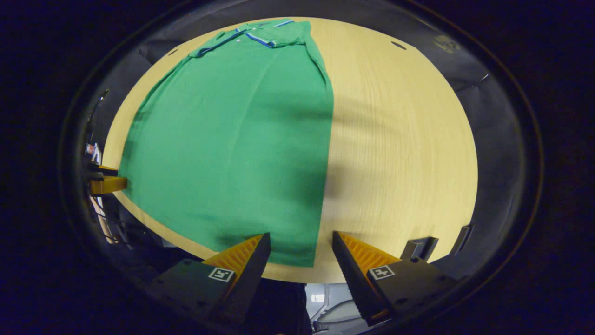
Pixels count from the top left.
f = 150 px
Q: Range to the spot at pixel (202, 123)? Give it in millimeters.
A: 149 millimeters
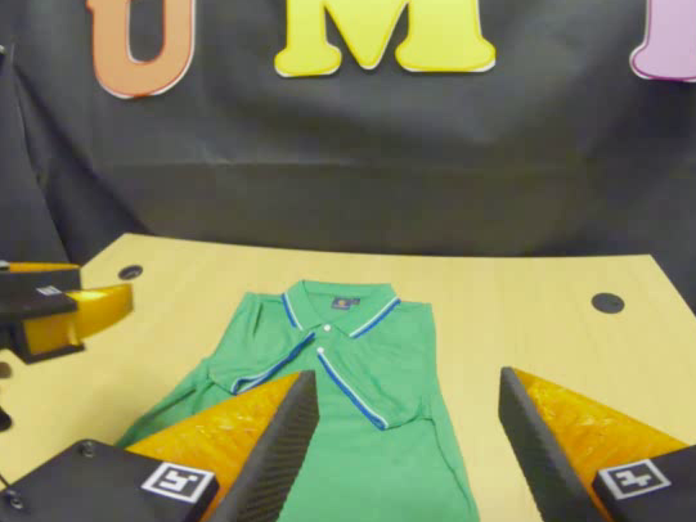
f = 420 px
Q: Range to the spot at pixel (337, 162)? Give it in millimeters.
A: 669 millimeters
